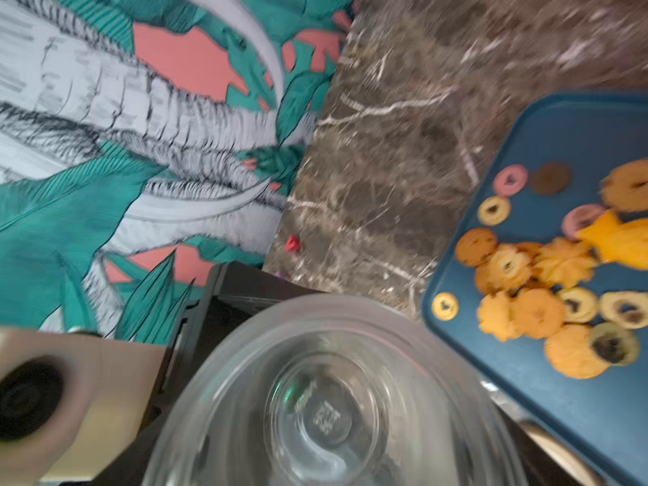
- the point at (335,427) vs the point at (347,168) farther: the point at (347,168)
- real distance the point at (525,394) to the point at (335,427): 27.0cm
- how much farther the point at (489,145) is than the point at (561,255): 7.5cm
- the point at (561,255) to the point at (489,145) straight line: 14.1cm
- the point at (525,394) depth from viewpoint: 25.6cm
